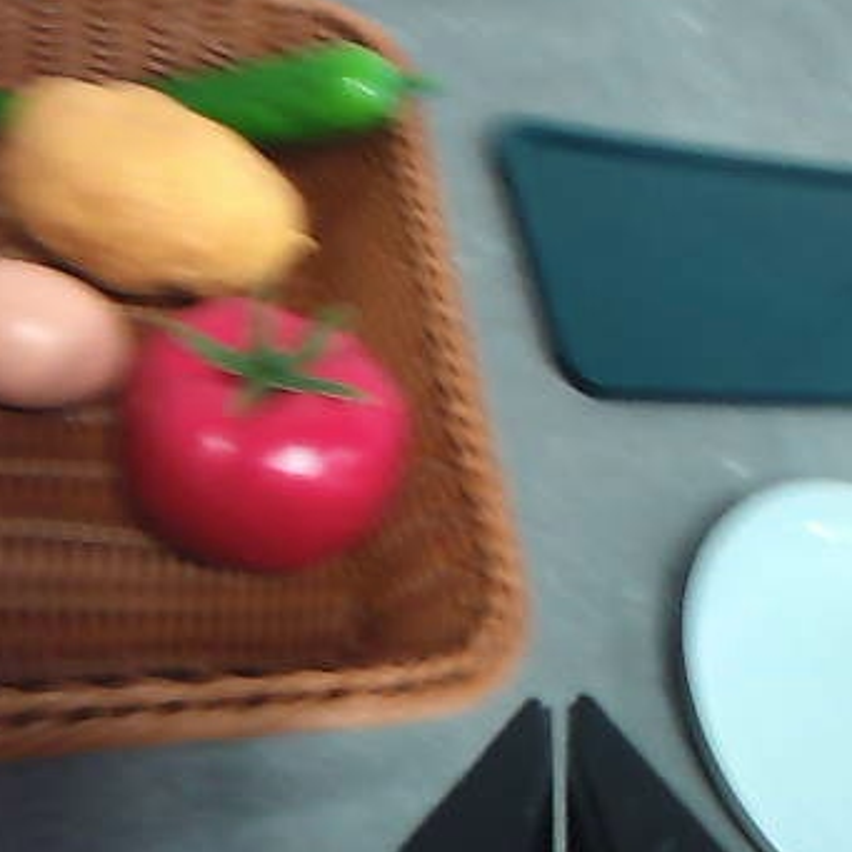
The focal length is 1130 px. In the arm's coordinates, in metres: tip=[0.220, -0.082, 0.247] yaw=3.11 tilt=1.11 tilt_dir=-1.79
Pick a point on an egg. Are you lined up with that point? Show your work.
Egg: at (18, 331)
Where the gripper would land if lowered straight down: below the image
Offset right in the image ≈ -0.109 m
Offset up in the image ≈ 0.189 m
Image right, in the arm's axes = (cos(yaw), sin(yaw)) = (cos(3.11), sin(3.11)) = (-1.000, 0.032)
Image up, in the arm's axes = (-sin(yaw), cos(yaw)) = (-0.032, -1.000)
Move = offset right × image right + offset up × image up = -0.109 × (-1.000, 0.032) + 0.189 × (-0.032, -1.000) = (0.103, -0.192) m
Goal = tip + move = (0.220, -0.082) + (0.103, -0.192) = (0.323, -0.274) m
Length of the move = √(0.103² + (-0.192)²) = 0.218 m
Lined up (within 0.02 m)? 0.218 ≥ 0.02, so no
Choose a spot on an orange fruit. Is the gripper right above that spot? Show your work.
Orange fruit: at (146, 188)
Where the gripper would land if lowered straight down: below the image
Offset right in the image ≈ -0.087 m
Offset up in the image ≈ 0.239 m
Image right, in the arm's axes = (cos(yaw), sin(yaw)) = (cos(3.11), sin(3.11)) = (-1.000, 0.032)
Image up, in the arm's axes = (-sin(yaw), cos(yaw)) = (-0.032, -1.000)
Move = offset right × image right + offset up × image up = -0.087 × (-1.000, 0.032) + 0.239 × (-0.032, -1.000) = (0.079, -0.242) m
Goal = tip + move = (0.220, -0.082) + (0.079, -0.242) = (0.299, -0.324) m
Length of the move = √(0.079² + (-0.242)²) = 0.255 m
Lined up (within 0.02 m)? 0.255 ≥ 0.02, so no
